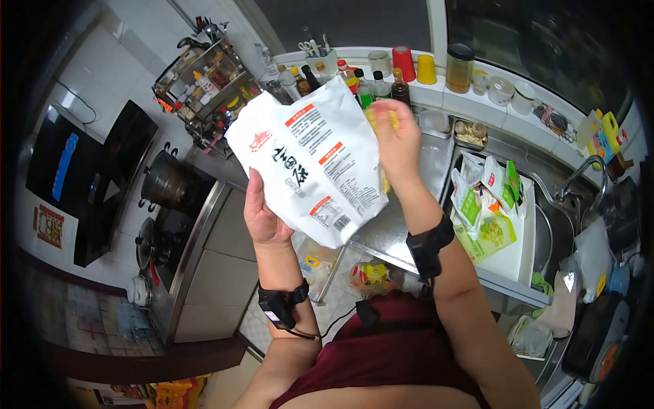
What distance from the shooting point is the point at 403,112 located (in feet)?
0.83

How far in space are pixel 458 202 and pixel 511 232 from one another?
0.22 metres

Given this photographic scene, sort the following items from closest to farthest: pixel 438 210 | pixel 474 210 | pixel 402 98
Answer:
pixel 438 210 → pixel 474 210 → pixel 402 98

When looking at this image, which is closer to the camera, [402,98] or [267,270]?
[267,270]

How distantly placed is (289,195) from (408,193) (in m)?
0.16

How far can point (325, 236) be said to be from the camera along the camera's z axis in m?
0.31

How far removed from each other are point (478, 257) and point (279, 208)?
0.54 m

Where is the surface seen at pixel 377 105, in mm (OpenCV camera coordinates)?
(59, -142, 259)

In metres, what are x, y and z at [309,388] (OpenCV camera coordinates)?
(-0.030, 0.210, 0.179)

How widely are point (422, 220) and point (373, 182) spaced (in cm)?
9.1

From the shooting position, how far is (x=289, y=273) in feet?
0.99

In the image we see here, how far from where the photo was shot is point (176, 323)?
911mm

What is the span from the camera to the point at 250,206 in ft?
0.81

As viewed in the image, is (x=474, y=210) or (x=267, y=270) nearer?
(x=267, y=270)

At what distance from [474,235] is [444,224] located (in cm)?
35.1

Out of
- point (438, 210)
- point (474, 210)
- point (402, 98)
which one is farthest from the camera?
point (402, 98)

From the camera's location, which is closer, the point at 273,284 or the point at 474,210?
the point at 273,284

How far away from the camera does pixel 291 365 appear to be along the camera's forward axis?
234 mm

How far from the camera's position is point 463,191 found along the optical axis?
1.674 feet

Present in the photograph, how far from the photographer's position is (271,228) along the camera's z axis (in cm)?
27.2

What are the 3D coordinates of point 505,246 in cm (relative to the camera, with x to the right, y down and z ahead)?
(50.4, 10.9, 45.9)

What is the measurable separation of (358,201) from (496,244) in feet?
1.57

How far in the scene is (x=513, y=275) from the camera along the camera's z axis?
42.6 cm
